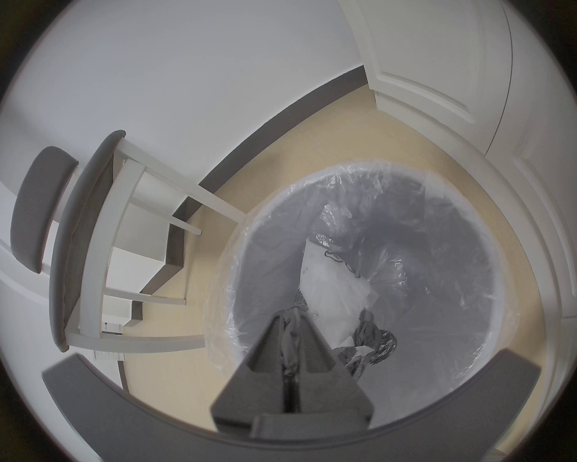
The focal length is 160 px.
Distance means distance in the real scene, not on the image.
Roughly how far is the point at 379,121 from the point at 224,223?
682 millimetres

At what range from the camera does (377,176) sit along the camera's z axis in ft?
0.377

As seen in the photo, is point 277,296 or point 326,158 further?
point 326,158

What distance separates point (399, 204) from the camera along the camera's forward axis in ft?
0.399

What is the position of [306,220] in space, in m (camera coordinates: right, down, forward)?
(0.019, -0.012, 0.170)

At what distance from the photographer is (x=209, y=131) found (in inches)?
19.92

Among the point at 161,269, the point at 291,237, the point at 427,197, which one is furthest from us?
the point at 161,269

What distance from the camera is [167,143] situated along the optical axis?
1.530 feet

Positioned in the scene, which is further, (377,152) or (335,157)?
(335,157)

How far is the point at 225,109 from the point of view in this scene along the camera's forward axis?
460 millimetres

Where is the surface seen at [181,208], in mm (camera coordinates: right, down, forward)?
(-579, -125, 728)

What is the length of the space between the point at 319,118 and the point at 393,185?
2.022ft

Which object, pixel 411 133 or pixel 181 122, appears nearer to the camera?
pixel 411 133

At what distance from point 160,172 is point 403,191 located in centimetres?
37.6

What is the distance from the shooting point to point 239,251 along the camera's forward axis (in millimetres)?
153

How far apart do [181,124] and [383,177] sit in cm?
67.9

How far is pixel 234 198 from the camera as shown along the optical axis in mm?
628

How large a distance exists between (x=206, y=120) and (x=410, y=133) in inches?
27.57

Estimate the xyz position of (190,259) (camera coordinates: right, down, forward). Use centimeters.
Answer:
(-46.6, 13.1, 65.8)

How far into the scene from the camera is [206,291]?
1.749ft

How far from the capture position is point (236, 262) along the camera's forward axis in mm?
154

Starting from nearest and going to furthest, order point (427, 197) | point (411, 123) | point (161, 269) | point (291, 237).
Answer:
point (427, 197) < point (291, 237) < point (411, 123) < point (161, 269)

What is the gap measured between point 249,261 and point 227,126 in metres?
0.608
